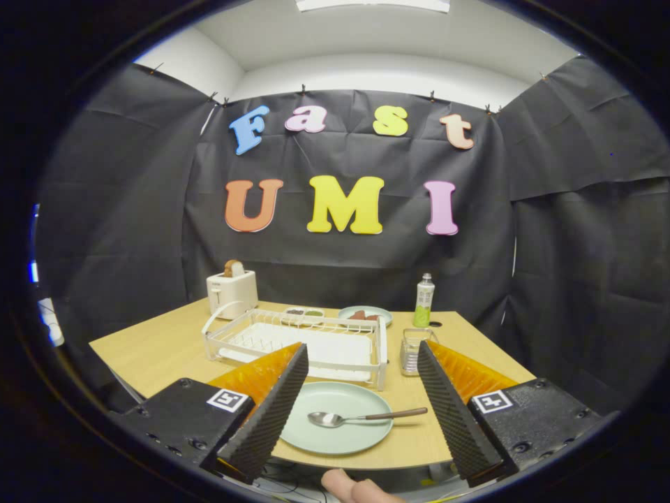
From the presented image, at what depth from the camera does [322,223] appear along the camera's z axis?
1.054m

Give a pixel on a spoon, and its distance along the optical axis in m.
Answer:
(364, 417), 0.257 m

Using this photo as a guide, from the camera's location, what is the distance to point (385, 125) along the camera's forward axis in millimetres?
1025

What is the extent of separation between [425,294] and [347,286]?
0.407 metres

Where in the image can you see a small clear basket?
(415, 349)

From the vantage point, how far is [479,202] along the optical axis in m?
0.960

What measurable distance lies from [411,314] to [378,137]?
101.6 centimetres

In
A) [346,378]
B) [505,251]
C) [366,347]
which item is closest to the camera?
[346,378]

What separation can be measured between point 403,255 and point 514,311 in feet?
2.257

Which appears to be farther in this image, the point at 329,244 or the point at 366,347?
the point at 329,244

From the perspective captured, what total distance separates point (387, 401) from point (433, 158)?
1.185 meters

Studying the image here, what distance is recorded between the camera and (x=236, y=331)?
0.591m

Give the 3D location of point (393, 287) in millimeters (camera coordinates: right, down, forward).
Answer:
(274, 194, 1020)

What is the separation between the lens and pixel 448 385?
0.254ft

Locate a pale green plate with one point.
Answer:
[338, 440]

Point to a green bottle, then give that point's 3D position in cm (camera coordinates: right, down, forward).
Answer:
(424, 302), at (30.9, 20.4, 72.3)

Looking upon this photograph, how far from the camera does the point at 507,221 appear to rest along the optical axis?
919mm

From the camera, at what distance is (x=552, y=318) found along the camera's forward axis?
0.548 metres

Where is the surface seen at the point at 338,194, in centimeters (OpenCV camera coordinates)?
(1.0, -31.2, 104.9)

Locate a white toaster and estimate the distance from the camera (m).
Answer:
[232, 292], 0.707 m

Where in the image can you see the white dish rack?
[307, 337]

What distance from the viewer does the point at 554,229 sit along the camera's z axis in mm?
602
